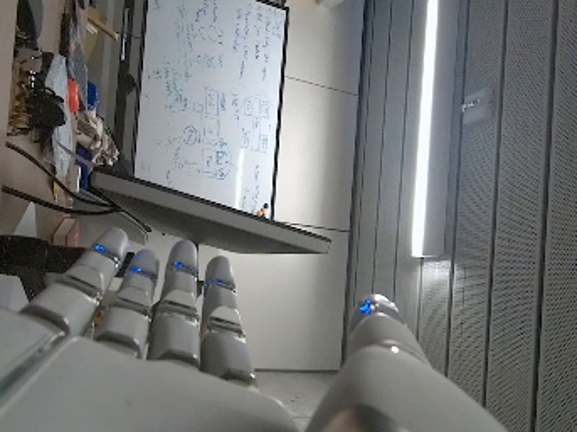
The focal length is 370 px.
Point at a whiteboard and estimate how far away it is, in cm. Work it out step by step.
Location: (212, 29)
Edge pixels: (139, 85), (280, 95)
Apparent size = sqrt((280 - 139)^2 + (95 - 85)^2) = 141 px
Physical size ≈ 76.1 cm
Distance from the camera = focal length * physical size / apparent size = 370 * 76.1 / 141 = 199.7 cm
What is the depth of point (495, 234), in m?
1.518
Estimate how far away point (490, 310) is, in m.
1.509
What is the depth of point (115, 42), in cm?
188.1
